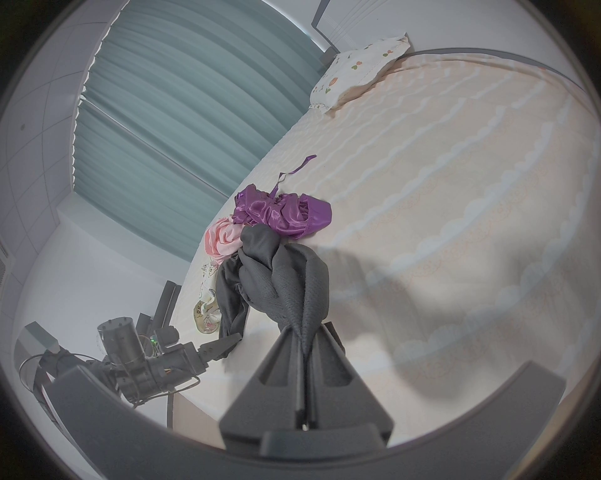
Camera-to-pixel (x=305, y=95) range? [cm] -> 110.3 centimetres.
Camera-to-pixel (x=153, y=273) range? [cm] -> 197.9 centimetres.
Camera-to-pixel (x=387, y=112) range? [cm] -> 26.8 centimetres.
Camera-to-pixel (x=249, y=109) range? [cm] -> 113.8 centimetres.
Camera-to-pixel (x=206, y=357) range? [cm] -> 18.2 centimetres.
